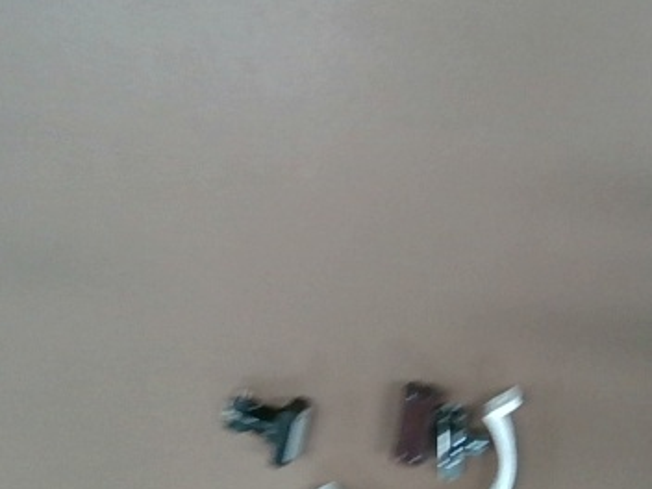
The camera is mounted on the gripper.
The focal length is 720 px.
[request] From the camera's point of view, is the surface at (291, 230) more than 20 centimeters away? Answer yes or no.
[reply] yes
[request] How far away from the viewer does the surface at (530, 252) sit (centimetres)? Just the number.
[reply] 52.5
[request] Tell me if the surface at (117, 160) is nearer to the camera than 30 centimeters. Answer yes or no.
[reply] no
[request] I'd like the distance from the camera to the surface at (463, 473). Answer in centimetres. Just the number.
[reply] 57.1
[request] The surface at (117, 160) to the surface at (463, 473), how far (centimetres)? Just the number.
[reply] 36.7
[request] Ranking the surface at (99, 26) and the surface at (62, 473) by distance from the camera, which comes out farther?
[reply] surface at (62, 473)
